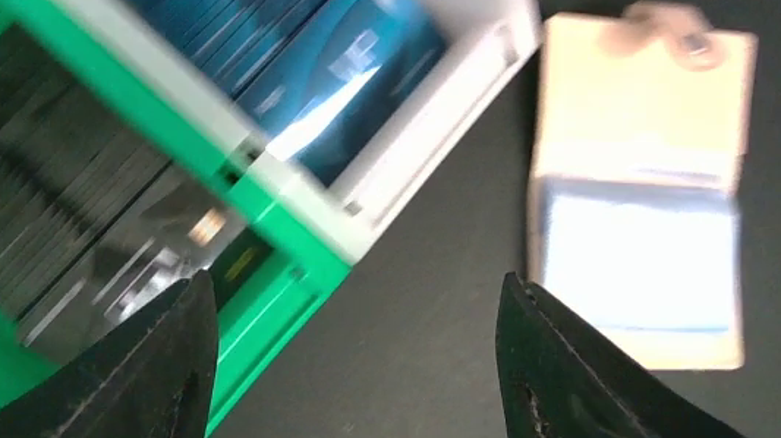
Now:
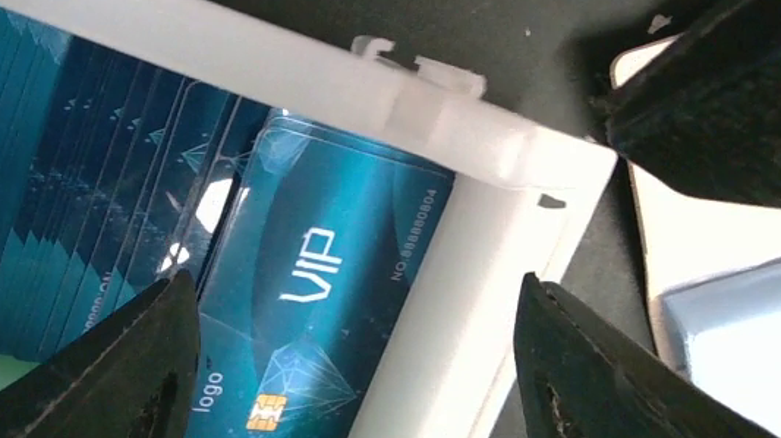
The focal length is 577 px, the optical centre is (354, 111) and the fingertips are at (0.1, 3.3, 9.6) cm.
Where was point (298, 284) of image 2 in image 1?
[341, 64]
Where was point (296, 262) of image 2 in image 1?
[346, 51]
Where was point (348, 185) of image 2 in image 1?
[391, 19]
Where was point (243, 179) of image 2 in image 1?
out of view
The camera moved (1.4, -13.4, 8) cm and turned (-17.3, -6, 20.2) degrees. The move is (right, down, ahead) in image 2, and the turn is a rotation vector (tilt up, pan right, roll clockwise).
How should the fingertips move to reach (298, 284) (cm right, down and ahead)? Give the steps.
Match in image 1: (341, 64)
Lens distortion: small
Corrected for the turn = (341, 64) rotated by (17.3, 6, -20.2) degrees = (353, -121)
Parallax in y = -121 − 284 = -405 px
Pixels from centre = -121 − 111 = -232 px
Depth = (focal length × move down − pixels from centre × move ahead) / parallax = (577 × (-13.4) − (-232) × 8) / (-405) = (-7731.8 − (-1856)) / (-405) = -5875.8 / (-405) = 14.5 cm
Right of the camera = (x − centre x) × depth / focal length = (298 − 354) × 14.5 / 577 = -1.4 cm
Down from the camera = (y − centre y) × depth / focal length = (284 − 111) × 14.5 / 577 = 4.3 cm
From the fingertips = (right, down, depth) − fingertips = (-1.4, 4.3, 14.5) − (0.1, 3.3, 9.6) = (-1.5, 1.0, 4.9) cm
If I closed now, would that point be between the fingertips? no
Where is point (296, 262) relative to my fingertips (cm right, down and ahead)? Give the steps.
Match in image 1: (346, 51)
Lens distortion: small
Corrected for the turn = (346, 51) rotated by (17.3, 6, -20.2) degrees = (353, -137)
Parallax in y = -137 − 262 = -399 px
Pixels from centre = -137 − 111 = -248 px
Depth = (focal length × move down − pixels from centre × move ahead) / parallax = (577 × (-13.4) − (-248) × 8) / (-399) = (-7731.8 − (-1984)) / (-399) = -5747.8 / (-399) = 14.4 cm
Right of the camera = (x − centre x) × depth / focal length = (296 − 354) × 14.4 / 577 = -1.4 cm
Down from the camera = (y − centre y) × depth / focal length = (262 − 111) × 14.4 / 577 = 3.8 cm
From the fingertips = (right, down, depth) − fingertips = (-1.4, 3.8, 14.4) − (0.1, 3.3, 9.6) = (-1.5, 0.5, 4.8) cm
If I closed now, would that point be between the fingertips? no
